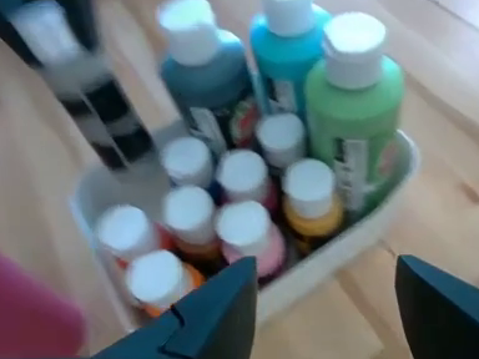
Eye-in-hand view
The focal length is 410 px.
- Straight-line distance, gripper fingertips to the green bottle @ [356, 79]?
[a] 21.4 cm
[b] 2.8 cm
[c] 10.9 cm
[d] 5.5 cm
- c
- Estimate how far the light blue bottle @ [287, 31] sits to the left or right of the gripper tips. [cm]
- Left 1.6 cm.
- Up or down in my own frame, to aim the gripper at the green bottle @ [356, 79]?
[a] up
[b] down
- a
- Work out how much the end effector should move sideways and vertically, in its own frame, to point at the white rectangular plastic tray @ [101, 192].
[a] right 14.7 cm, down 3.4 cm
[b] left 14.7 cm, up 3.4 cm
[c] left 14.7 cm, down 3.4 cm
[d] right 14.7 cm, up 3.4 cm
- c
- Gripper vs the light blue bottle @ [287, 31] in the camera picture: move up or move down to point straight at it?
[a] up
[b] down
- a
